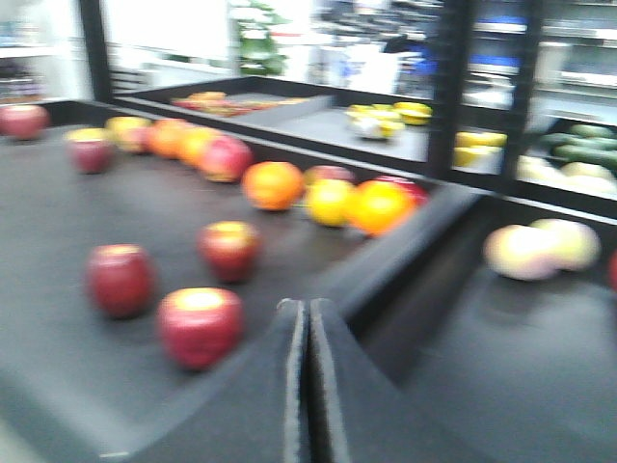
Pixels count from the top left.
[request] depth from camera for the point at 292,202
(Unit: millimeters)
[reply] The camera is 894 mm from the point at 292,202.
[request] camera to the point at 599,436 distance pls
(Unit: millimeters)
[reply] 444 mm or so.
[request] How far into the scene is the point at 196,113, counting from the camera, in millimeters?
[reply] The camera is 1326 mm from the point at 196,113.
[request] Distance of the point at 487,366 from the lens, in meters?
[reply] Approximately 0.52 m.
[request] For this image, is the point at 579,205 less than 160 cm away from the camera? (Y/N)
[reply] Y
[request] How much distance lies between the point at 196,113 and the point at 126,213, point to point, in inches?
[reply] roughly 22 in
